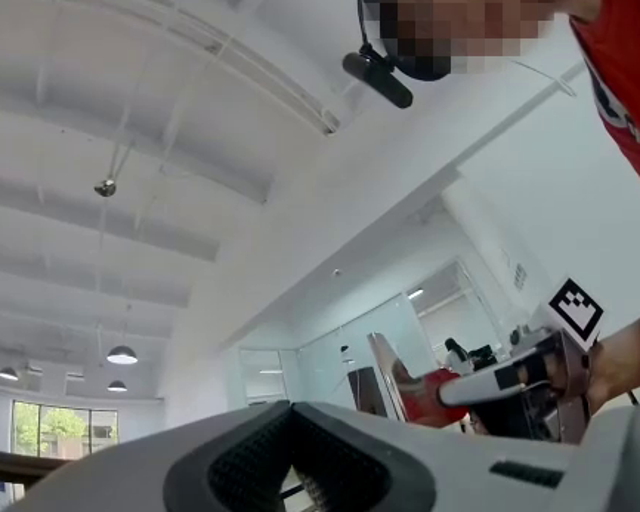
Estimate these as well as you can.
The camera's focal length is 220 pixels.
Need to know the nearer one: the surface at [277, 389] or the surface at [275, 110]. surface at [275, 110]
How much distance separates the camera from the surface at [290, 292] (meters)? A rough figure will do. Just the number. 2.1
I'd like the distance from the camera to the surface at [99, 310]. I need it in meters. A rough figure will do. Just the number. 3.3
